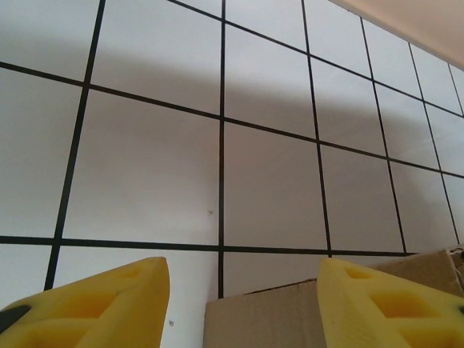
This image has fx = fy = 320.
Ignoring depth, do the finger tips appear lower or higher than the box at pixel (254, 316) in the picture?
higher
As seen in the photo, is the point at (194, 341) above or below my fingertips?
below
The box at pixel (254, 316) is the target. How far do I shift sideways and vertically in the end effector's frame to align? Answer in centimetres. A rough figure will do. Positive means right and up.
(1, -7)
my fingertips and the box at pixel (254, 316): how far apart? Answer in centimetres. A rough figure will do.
7
